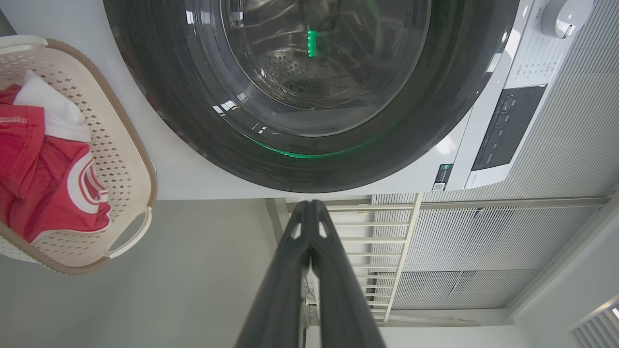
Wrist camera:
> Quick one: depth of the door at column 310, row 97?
From where the picture was taken, the door at column 310, row 97 is about 0.423 m away.
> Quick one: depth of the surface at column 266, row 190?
From where the picture was taken, the surface at column 266, row 190 is about 0.471 m away.
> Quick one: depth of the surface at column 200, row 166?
From where the picture was taken, the surface at column 200, row 166 is about 0.452 m away.
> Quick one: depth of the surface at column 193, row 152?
From where the picture was taken, the surface at column 193, row 152 is about 0.437 m away.
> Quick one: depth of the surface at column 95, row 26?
From where the picture was taken, the surface at column 95, row 26 is about 0.338 m away.
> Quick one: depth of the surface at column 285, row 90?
From where the picture was taken, the surface at column 285, row 90 is about 0.418 m away.
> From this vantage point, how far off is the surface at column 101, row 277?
The distance from the camera to the surface at column 101, row 277 comes out to 0.485 m.
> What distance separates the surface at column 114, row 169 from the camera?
From the look of it, the surface at column 114, row 169 is 0.435 m from the camera.
